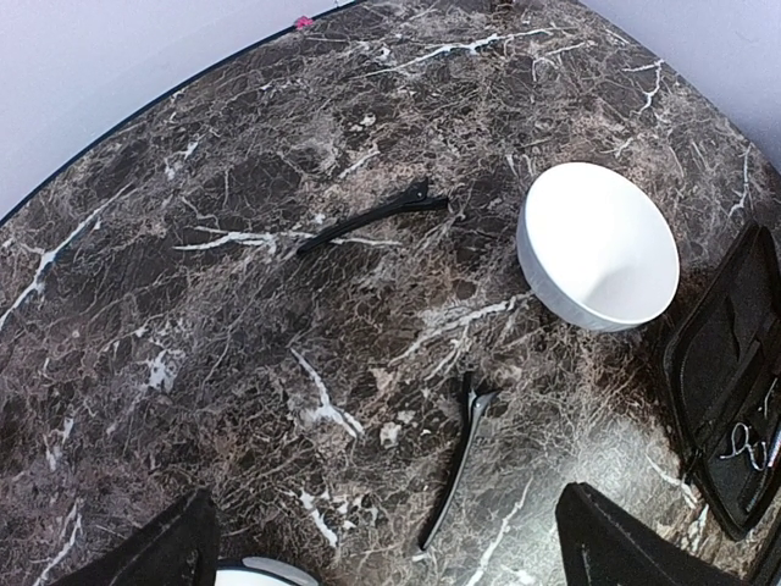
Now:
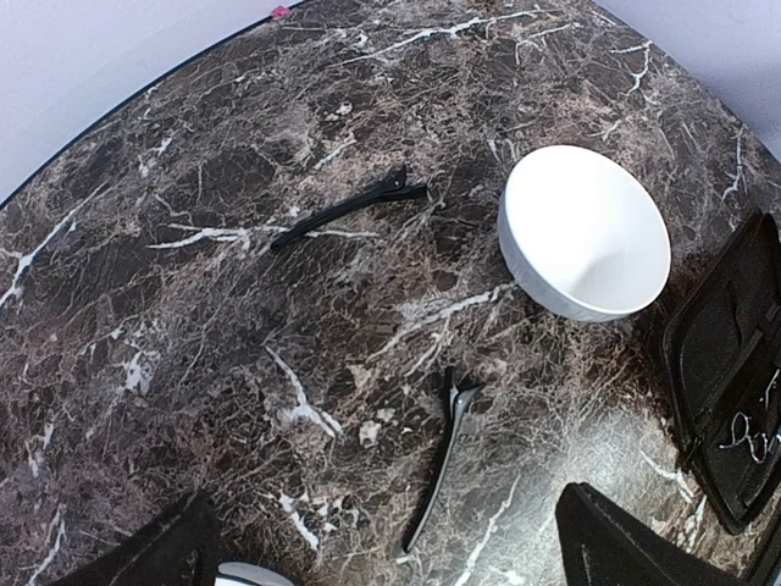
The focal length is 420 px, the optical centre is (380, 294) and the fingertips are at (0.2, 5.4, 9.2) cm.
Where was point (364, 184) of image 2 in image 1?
[387, 195]
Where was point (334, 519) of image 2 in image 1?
[354, 517]
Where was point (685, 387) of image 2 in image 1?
[685, 401]
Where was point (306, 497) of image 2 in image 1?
[327, 495]
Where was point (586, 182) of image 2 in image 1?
[600, 198]
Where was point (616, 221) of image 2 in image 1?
[628, 236]
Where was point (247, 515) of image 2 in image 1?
[267, 512]
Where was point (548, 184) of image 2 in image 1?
[564, 200]
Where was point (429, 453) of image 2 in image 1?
[446, 454]
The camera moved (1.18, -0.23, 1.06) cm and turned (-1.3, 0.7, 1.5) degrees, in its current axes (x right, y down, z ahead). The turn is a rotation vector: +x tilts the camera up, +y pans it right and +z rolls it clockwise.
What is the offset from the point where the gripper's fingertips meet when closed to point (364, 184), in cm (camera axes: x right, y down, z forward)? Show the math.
In image 1: (387, 195)
Lens distortion: too large to triangulate
Estimated depth ≈ 30.4 cm
Right of the camera = (x - centre x) × depth / focal length = (364 - 380) × 30.4 / 420 = -1.2 cm
Down from the camera = (y - centre y) × depth / focal length = (184 - 294) × 30.4 / 420 = -8.0 cm
From the fingertips = (right, down, depth) - fingertips = (-1.2, -8.0, 30.4) - (0.2, 5.4, 9.2) = (-1.4, -13.4, 21.2) cm
Would the fingertips close on that exact spot? no
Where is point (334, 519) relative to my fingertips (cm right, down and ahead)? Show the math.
In image 1: (354, 517)
Lens distortion: too large to triangulate
Estimated depth ≈ 22.4 cm
Right of the camera ≈ -2.7 cm
Down from the camera ≈ 13.3 cm
From the fingertips = (right, down, depth) - fingertips = (-2.7, 13.3, 22.4) - (0.2, 5.4, 9.2) = (-2.9, 7.9, 13.2) cm
Would the fingertips close on that exact spot? no
